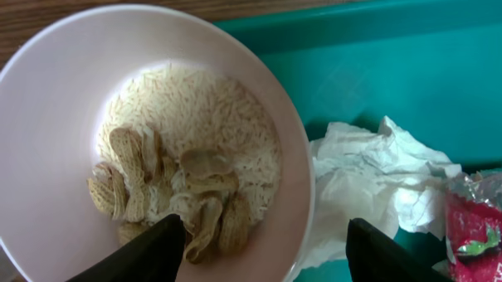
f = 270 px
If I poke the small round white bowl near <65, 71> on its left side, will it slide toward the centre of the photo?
Yes.

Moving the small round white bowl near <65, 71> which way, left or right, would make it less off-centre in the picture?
Right.

